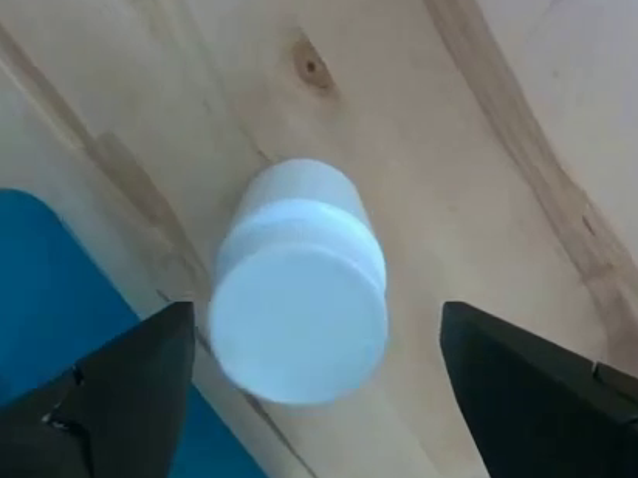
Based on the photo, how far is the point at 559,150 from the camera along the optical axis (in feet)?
0.521

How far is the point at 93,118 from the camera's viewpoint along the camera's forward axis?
0.496ft

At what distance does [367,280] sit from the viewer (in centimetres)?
9.6

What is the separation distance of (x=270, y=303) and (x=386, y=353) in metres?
0.094

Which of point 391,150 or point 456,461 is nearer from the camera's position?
point 391,150

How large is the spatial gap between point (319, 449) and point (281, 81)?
0.136 meters

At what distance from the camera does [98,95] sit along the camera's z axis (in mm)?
149

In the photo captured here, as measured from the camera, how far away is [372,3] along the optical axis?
14.4cm

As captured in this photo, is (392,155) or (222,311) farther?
(392,155)

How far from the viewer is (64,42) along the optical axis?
0.144 m

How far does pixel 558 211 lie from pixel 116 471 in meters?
0.149

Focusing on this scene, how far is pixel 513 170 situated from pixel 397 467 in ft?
0.395

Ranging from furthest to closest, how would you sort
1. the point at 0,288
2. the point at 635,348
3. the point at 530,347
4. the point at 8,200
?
1. the point at 635,348
2. the point at 8,200
3. the point at 0,288
4. the point at 530,347

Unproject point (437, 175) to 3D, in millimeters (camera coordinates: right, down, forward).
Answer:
(37, -20, 160)

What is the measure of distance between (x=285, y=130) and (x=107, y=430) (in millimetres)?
111

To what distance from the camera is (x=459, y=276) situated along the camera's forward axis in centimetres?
17.2

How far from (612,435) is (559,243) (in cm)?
11.6

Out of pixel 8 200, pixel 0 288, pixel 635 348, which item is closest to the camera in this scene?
pixel 0 288

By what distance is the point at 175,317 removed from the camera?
0.302 feet

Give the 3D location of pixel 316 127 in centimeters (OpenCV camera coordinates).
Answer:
(-0.1, -3.4, 15.5)

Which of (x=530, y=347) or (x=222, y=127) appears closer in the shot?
(x=530, y=347)

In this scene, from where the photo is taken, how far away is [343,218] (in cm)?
10.4

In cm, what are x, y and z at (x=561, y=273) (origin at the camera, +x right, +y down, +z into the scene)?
(8.0, 1.1, 17.2)
